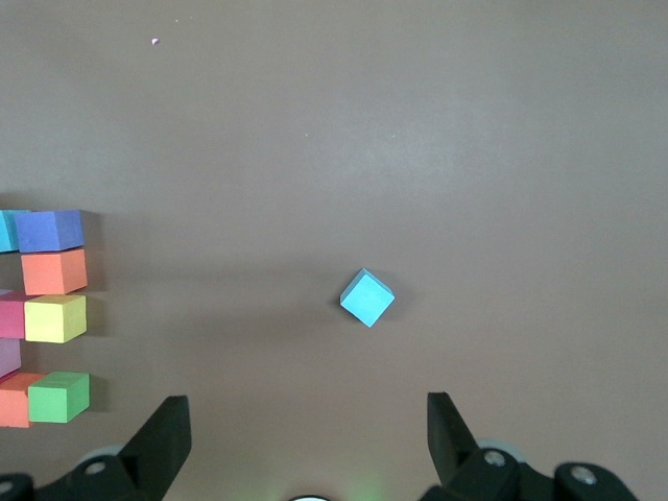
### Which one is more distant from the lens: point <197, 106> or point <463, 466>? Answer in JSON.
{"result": "point <197, 106>"}

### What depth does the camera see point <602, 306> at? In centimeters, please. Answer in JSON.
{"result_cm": 66.9}

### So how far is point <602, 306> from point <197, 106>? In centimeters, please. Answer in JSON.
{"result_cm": 73.5}

